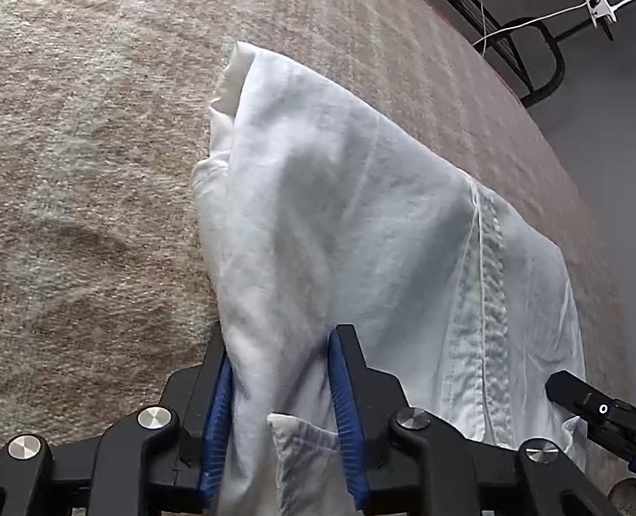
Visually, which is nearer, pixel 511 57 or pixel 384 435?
pixel 384 435

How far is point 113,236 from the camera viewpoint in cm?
11.7

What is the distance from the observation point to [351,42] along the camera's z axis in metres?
0.240

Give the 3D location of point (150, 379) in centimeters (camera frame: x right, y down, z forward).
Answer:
(-4.7, 3.5, 11.2)

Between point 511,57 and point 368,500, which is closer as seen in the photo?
point 368,500

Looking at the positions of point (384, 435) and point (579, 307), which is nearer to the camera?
point (384, 435)

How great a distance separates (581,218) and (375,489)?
0.673 metres

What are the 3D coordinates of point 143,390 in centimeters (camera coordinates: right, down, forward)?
(-4.8, 3.8, 11.0)

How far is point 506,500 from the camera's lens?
67 millimetres

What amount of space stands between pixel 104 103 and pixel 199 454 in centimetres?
11.4

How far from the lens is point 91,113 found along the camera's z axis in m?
0.121

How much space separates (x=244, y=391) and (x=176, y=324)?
0.033 metres

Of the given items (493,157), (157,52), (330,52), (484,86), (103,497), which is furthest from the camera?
(484,86)

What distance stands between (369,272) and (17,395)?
0.110 meters

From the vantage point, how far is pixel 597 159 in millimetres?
1242

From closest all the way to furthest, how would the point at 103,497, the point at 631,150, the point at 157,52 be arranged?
the point at 103,497
the point at 157,52
the point at 631,150

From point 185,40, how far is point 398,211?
0.110 metres

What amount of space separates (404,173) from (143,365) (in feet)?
0.363

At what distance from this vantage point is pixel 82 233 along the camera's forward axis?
110mm

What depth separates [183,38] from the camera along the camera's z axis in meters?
0.155

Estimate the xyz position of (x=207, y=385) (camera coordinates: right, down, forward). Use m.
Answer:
(-0.024, 0.029, 0.091)

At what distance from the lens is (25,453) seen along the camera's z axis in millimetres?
61

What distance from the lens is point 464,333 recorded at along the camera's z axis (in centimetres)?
17.3
